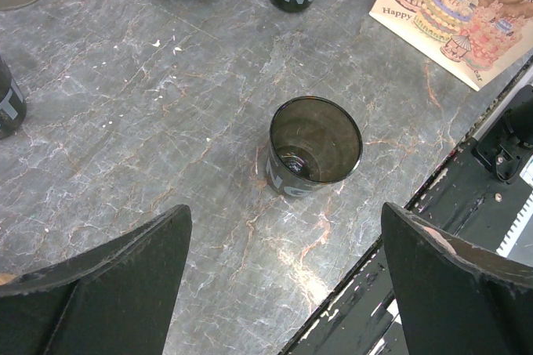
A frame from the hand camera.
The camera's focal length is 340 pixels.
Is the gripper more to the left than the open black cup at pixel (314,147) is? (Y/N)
Y
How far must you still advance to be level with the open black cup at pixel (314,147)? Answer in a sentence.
The along-axis distance from the fingertips to the open black cup at pixel (314,147) works out to 182 mm.
